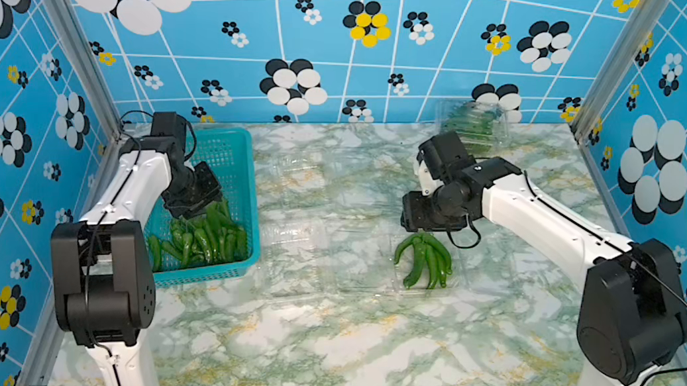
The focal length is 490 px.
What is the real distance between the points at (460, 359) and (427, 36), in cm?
66.5
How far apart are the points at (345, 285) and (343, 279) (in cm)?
1.5
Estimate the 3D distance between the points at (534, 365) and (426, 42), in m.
0.686
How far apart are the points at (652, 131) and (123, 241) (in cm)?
103.3
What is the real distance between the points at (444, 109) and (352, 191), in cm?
31.9
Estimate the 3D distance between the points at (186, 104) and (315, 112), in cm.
32.4
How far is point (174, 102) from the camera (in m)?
1.223
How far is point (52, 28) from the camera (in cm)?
99.1
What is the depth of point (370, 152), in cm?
117.8
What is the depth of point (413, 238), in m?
0.997
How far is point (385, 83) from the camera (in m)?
1.177
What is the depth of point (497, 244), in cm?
101.8
